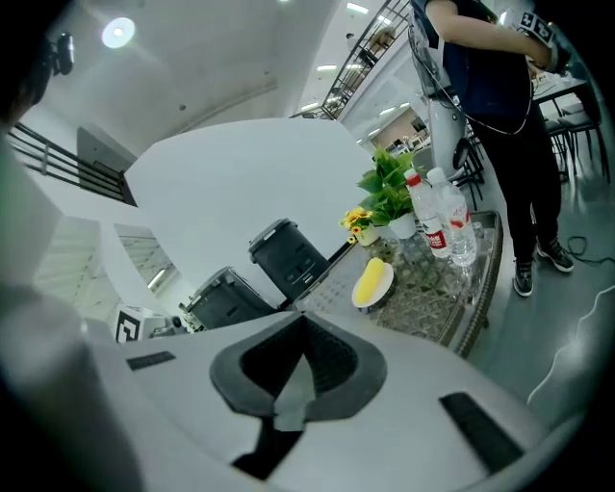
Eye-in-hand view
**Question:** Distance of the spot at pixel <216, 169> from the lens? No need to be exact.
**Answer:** 1.8 m.

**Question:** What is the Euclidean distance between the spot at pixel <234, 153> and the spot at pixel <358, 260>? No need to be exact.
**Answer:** 2.4 m.

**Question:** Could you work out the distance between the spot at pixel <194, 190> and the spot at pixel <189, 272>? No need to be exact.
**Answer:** 1.2 m.

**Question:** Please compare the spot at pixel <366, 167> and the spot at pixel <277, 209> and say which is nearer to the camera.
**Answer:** The spot at pixel <277, 209>.

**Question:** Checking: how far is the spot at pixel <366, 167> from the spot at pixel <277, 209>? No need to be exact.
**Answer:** 2.1 m.

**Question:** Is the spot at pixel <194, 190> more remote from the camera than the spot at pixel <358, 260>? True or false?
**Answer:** True.

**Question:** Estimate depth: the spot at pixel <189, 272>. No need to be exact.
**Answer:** 1.7 m.

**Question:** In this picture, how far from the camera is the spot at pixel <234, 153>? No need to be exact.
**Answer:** 1.9 m.

